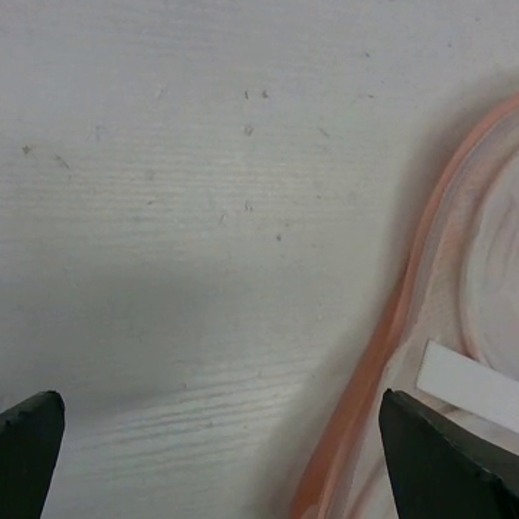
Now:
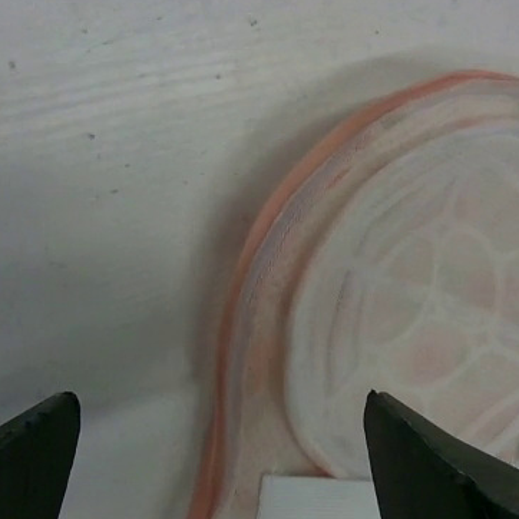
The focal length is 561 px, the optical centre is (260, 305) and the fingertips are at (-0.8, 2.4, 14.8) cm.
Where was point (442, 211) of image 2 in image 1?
out of view
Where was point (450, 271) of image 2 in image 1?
out of view
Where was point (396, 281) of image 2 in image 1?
out of view
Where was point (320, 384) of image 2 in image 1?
[480, 284]
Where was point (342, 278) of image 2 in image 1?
[507, 207]
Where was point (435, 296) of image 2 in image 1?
out of view
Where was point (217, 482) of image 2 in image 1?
[402, 323]
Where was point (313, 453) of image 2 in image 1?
[468, 337]
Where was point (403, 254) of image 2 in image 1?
out of view
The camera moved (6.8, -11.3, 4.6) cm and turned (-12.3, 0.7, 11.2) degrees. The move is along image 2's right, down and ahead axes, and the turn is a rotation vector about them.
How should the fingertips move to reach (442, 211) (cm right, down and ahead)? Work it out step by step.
Same point in image 1: out of view, so can't triangulate
Depth by eye ≈ 21.1 cm
Right of the camera = (x − centre x) × depth ÷ focal length = (442 − 260) × 21.1 ÷ 561 = 6.8 cm
Down from the camera = (y − centre y) × depth ÷ focal length = (211 − 305) × 21.1 ÷ 561 = -3.5 cm
Offset = (right, down, depth) − fingertips = (6.8, -3.5, 21.1) − (-0.8, 2.4, 14.8) = (7.6, -5.9, 6.3) cm
Would the fingertips close on that exact spot? no
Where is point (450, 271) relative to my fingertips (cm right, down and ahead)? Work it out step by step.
Same point in image 1: out of view, so can't triangulate
Depth by eye ≈ 22.3 cm
Right of the camera = (x − centre x) × depth ÷ focal length = (450 − 260) × 22.3 ÷ 561 = 7.6 cm
Down from the camera = (y − centre y) × depth ÷ focal length = (271 − 305) × 22.3 ÷ 561 = -1.4 cm
Offset = (right, down, depth) − fingertips = (7.6, -1.4, 22.3) − (-0.8, 2.4, 14.8) = (8.4, -3.8, 7.5) cm
Would the fingertips close on that exact spot? no
